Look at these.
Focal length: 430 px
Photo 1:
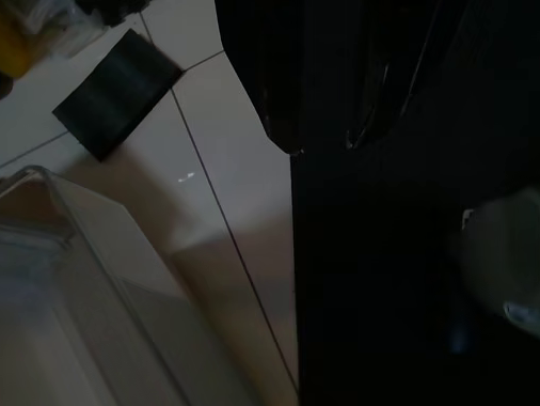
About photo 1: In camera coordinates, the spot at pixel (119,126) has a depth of 654 mm.
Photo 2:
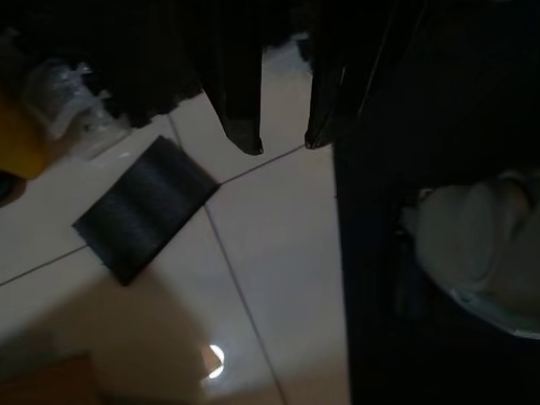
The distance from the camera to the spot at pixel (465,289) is 297 mm.
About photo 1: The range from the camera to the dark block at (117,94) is 652 mm.
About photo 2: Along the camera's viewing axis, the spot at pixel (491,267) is 272 mm out.
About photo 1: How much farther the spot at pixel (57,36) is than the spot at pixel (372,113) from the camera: 545 mm.
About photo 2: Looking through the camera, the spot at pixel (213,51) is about 69 mm away.
